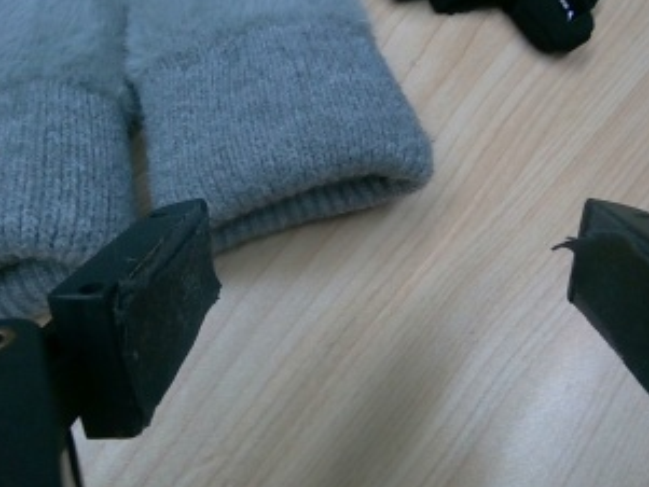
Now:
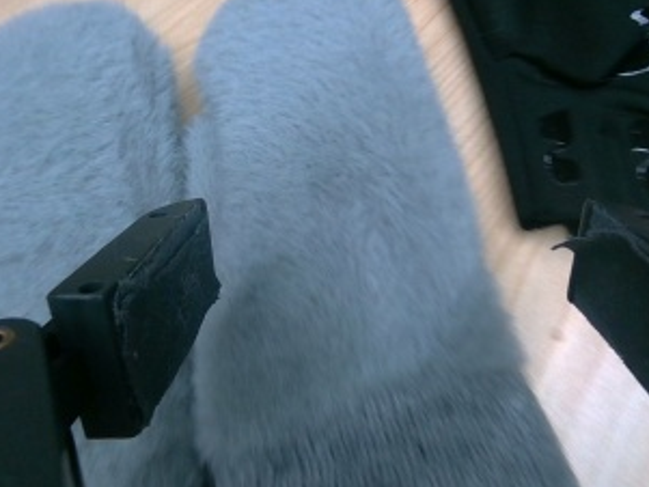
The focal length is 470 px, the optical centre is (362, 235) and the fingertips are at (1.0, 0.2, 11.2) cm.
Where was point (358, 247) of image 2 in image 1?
out of view
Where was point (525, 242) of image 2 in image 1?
[397, 9]
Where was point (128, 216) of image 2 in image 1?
out of view
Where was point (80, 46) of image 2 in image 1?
out of view
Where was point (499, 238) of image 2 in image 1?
[377, 6]
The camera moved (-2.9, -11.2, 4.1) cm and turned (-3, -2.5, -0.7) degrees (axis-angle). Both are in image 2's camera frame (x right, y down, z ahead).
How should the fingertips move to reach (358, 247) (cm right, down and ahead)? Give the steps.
Same point in image 1: out of view, so can't triangulate
Depth by eye ≈ 10.6 cm
Right of the camera = (x - centre x) · depth / focal length = (358 - 362) · 10.6 / 470 = -0.1 cm
Down from the camera = (y - centre y) · depth / focal length = (247 - 235) · 10.6 / 470 = 0.3 cm
From the fingertips = (right, down, depth) - fingertips = (-0.1, 0.3, 10.6) - (1.0, 0.2, 11.2) = (-1.1, 0.1, -0.6) cm
If I closed now, would that point be between the fingertips? yes
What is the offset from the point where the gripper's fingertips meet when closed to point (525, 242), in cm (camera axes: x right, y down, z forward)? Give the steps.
Same point in image 1: (397, 9)
Lens distortion: small
Corrected for the turn = (397, 9) rotated by (3, 2.5, 0.7) degrees = (422, -23)
Disparity in y = -23 - 242 = -265 px
Pixels from centre = -23 - 235 = -258 px
Depth = (focal length · move down - pixels from centre · move ahead) / disparity = (470 · (-11.2) - (-258) · 4.1) / (-265) = (-5264 - (-1057.8)) / (-265) = -4206.2 / (-265) = 15.9 cm
Right of the camera = (x - centre x) · depth / focal length = (525 - 362) · 15.9 / 470 = 5.5 cm
Down from the camera = (y - centre y) · depth / focal length = (242 - 235) · 15.9 / 470 = 0.2 cm
From the fingertips = (right, down, depth) - fingertips = (5.5, 0.2, 15.9) - (1.0, 0.2, 11.2) = (4.5, 0.0, 4.7) cm
If I closed now, would that point be between the fingertips? no
